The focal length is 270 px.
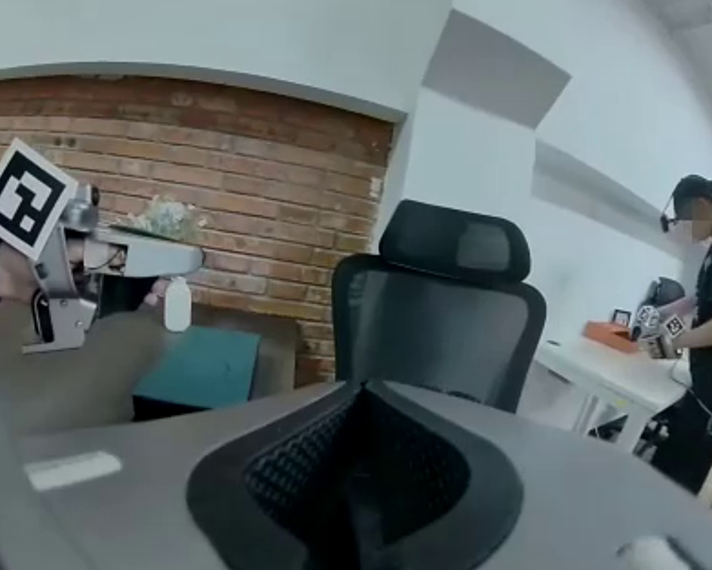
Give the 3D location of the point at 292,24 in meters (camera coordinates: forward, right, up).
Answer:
(0.524, -0.177, 0.674)

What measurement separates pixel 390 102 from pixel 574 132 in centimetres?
70.8

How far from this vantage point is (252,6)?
1.599ft

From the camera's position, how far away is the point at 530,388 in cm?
119.1

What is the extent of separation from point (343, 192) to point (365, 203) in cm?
7.6

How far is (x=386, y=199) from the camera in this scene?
2.472 ft

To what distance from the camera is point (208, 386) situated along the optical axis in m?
0.359

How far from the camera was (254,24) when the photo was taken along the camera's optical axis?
1.659 ft

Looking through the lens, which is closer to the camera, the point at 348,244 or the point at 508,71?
the point at 508,71

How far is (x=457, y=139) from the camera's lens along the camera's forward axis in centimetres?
63.1

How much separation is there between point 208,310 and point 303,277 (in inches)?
11.71

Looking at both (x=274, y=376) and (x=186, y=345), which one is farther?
(x=274, y=376)

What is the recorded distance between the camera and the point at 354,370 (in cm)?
62.7

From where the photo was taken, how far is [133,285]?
23.1 centimetres

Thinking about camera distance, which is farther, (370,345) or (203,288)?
(203,288)

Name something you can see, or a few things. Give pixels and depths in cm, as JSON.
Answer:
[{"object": "teal lid", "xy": [199, 365], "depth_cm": 40.2}]

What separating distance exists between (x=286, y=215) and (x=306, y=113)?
315 millimetres

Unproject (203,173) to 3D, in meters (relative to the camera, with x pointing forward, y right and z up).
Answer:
(0.703, -0.451, 0.314)
